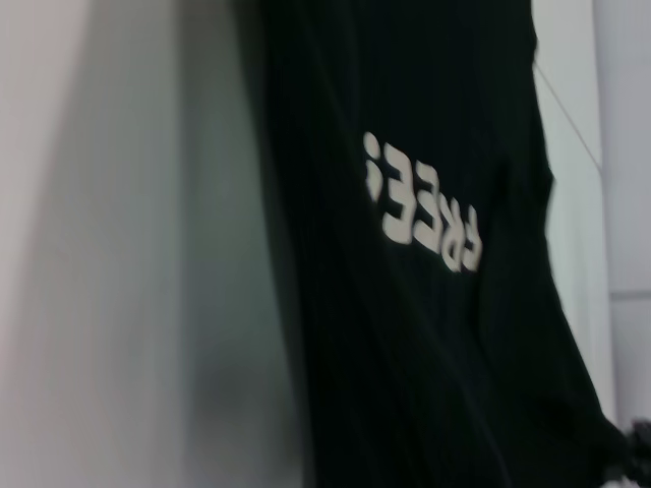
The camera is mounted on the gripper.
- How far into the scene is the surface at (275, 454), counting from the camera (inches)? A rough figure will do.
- Approximately 10in.
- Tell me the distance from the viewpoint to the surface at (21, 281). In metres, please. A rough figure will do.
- Approximately 0.16m.
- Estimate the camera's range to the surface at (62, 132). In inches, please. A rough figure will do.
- Approximately 7in.
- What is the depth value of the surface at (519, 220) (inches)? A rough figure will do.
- Approximately 20in.
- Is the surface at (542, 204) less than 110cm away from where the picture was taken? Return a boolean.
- True
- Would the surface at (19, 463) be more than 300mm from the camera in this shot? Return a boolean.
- False
